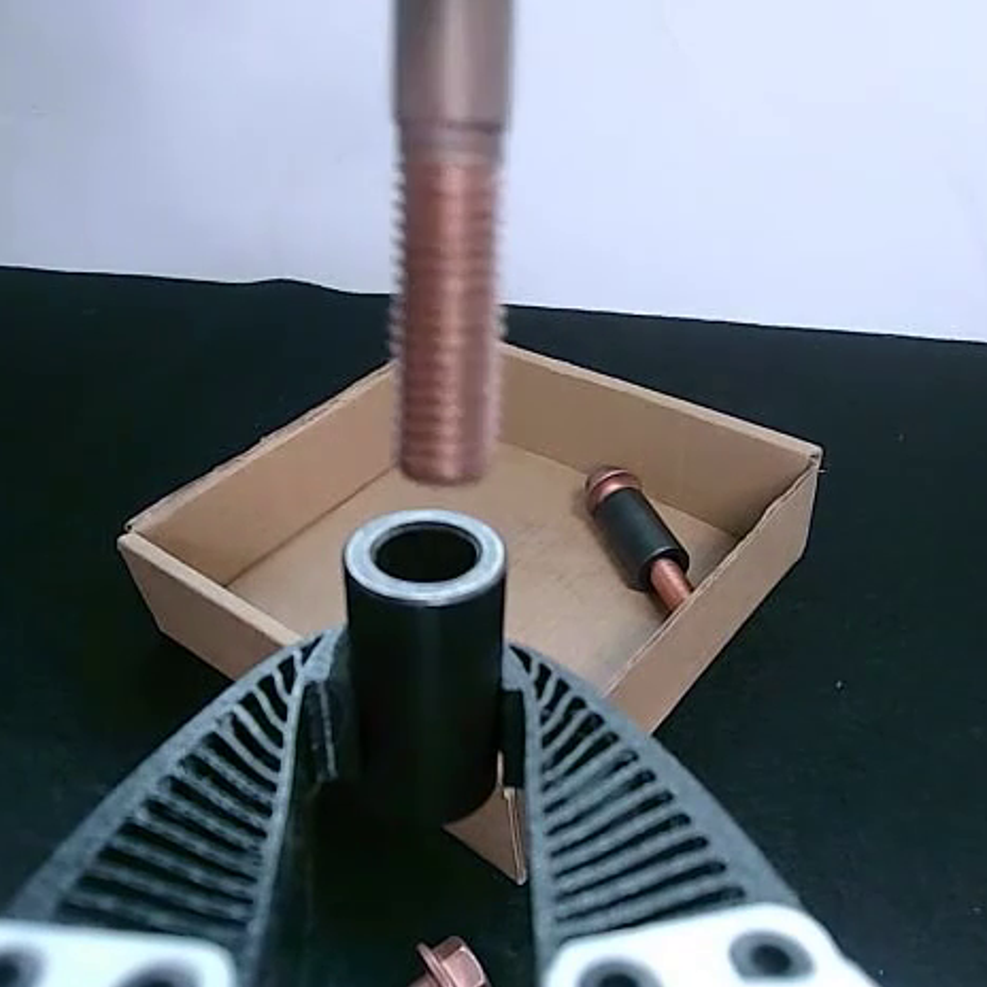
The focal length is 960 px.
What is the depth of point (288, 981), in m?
0.09
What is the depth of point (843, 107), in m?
0.44
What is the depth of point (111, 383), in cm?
46.9
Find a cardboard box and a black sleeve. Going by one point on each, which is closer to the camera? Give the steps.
Cardboard box: at (724, 479), depth ≈ 36.7 cm
Black sleeve: at (420, 641), depth ≈ 10.9 cm
Depths: 10.9 < 36.7
Closer: black sleeve
